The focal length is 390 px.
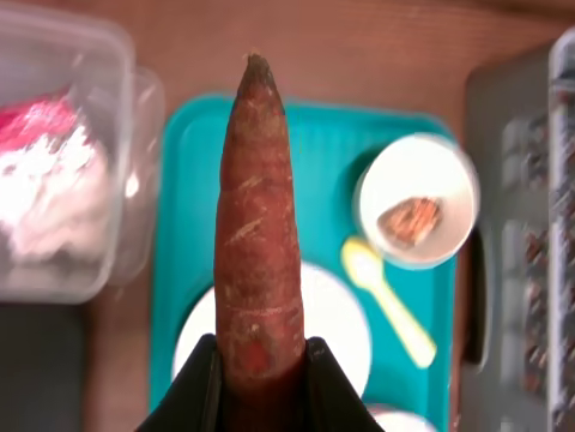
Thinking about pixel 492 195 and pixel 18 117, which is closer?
pixel 18 117

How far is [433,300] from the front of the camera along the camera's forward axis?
43.0 cm

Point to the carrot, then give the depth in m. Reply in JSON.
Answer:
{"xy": [261, 240], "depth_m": 0.083}

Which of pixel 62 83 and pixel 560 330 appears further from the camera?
pixel 560 330

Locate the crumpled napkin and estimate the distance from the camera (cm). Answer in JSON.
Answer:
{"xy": [58, 210], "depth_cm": 32.0}

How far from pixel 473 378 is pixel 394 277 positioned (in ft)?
0.45

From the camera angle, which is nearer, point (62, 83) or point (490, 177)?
point (62, 83)

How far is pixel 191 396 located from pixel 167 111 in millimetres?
339

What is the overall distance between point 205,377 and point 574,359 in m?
0.56

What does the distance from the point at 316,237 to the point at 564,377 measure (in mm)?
350

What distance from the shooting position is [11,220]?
0.31 meters

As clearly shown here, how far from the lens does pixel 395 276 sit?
419 millimetres

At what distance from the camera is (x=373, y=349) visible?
1.352 ft

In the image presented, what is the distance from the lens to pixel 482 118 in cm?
42.2

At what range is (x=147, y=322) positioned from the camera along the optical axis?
1.176 ft

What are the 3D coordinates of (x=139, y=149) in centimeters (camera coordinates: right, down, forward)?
(-13.6, -6.1, 34.7)

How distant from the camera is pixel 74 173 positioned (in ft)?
1.05

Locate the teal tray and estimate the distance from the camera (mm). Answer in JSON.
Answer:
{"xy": [182, 180], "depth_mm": 363}

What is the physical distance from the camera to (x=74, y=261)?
0.33 metres

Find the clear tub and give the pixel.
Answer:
(123,83)

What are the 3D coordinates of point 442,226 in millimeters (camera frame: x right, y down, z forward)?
(154, 10, 399)
